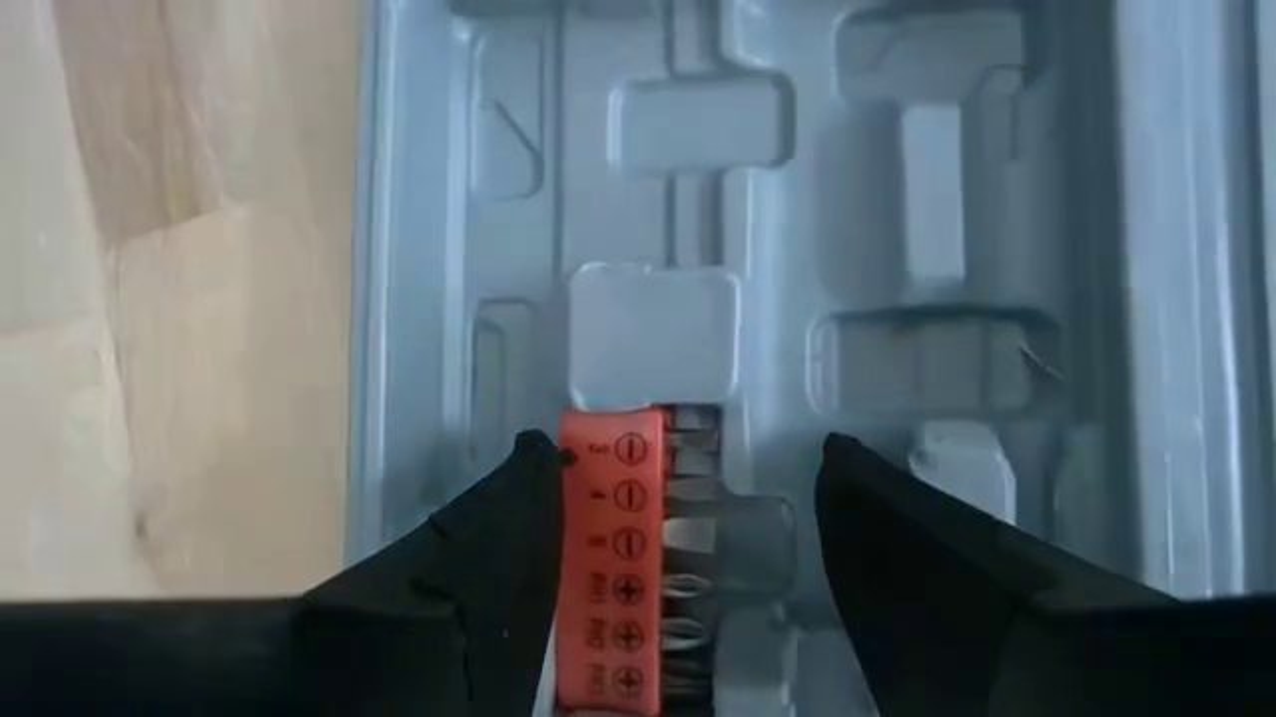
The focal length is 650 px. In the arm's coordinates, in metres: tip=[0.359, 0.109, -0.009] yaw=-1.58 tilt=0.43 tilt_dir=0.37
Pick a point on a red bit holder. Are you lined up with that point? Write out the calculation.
Red bit holder: at (613, 578)
Where the gripper would land: (699, 470)
Offset right in the picture: about -0.013 m
Offset up in the picture: about -0.014 m
Picture right, in the arm's axes = (cos(yaw), sin(yaw)) = (cos(-1.58), sin(-1.58)) = (-0.009, -1.000)
Picture up, in the arm's axes = (-sin(yaw), cos(yaw)) = (1.000, -0.009)
Move = offset right * picture right + offset up * picture up = -0.013 * (-0.009, -1.000) + (-0.014) * (1.000, -0.009) = (-0.014, 0.013) m
Target = tip + move = (0.359, 0.109) + (-0.014, 0.013) = (0.345, 0.122) m
Distance to move = sqrt((-0.014)^2 + 0.013^2) = 0.019 m
Lined up (within 0.02 m)? 0.019 < 0.02, so yes
